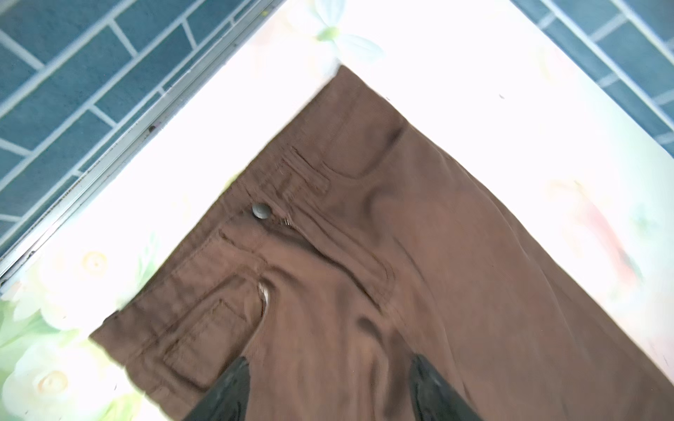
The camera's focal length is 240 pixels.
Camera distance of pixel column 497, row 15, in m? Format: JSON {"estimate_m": 0.329}
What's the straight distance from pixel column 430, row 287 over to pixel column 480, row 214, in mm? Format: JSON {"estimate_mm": 109}
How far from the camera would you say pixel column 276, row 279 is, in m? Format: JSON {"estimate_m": 0.229}
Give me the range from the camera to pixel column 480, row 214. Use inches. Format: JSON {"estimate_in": 11.4}
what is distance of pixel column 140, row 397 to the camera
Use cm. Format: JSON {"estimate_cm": 20.9}
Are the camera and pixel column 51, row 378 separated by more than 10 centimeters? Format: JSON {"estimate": true}
